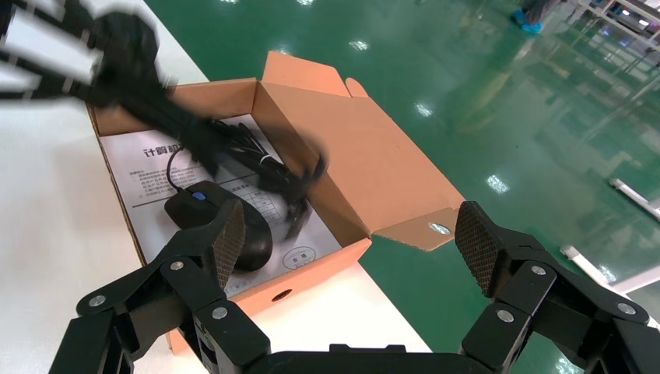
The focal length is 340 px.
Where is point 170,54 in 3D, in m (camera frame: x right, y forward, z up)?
(-0.231, 0.483, 0.196)

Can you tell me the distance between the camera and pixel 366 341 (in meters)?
0.324

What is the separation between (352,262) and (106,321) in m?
0.294

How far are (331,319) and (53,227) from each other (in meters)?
0.257

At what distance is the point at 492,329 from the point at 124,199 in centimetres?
33.6

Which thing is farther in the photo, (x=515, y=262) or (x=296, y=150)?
(x=296, y=150)

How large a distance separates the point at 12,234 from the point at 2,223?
0.014m

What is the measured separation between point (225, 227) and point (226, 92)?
302 millimetres

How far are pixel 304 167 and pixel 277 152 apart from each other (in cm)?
5.0

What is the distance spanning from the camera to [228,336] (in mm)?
74

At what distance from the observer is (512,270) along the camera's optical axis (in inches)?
4.27

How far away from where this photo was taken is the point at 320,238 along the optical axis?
37.4 centimetres

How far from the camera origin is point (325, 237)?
0.378 meters

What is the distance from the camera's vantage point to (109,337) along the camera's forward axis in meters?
0.076

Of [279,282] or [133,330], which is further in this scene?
[279,282]

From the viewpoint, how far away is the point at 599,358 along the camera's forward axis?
84 mm

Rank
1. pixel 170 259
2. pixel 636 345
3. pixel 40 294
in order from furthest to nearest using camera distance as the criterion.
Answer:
1. pixel 40 294
2. pixel 170 259
3. pixel 636 345

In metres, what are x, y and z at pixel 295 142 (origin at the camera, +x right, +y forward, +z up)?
(-0.042, 0.387, 0.055)

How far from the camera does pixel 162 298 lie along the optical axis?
0.307ft

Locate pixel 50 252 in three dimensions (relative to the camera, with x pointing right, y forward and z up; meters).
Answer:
(-0.230, 0.274, -0.050)

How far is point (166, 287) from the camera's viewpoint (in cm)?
9.7

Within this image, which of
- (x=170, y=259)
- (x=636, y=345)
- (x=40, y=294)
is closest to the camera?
(x=636, y=345)
